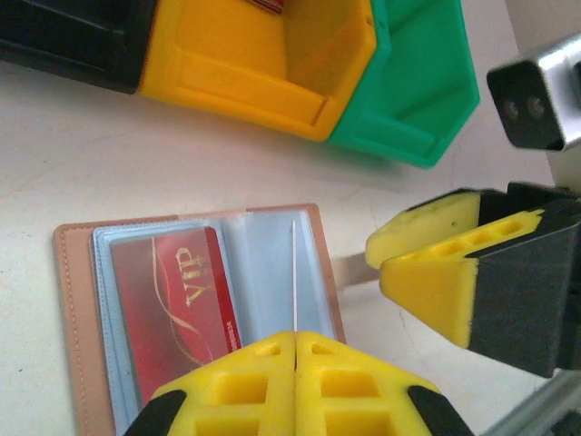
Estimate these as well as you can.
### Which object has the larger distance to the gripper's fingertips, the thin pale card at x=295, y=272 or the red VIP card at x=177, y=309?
thin pale card

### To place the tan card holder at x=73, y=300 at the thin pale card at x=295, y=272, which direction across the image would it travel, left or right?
right

